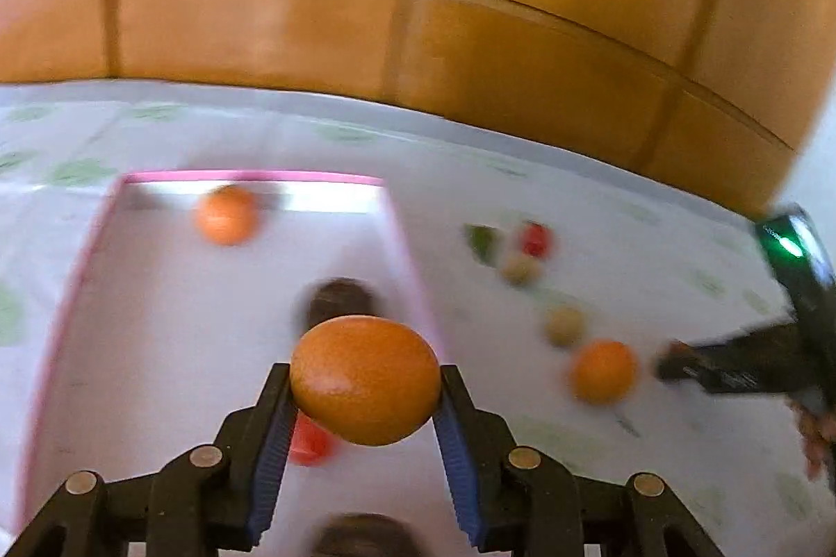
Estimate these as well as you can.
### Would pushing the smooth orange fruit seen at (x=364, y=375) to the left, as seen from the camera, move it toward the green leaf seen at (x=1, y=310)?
yes

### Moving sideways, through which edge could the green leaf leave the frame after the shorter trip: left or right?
left

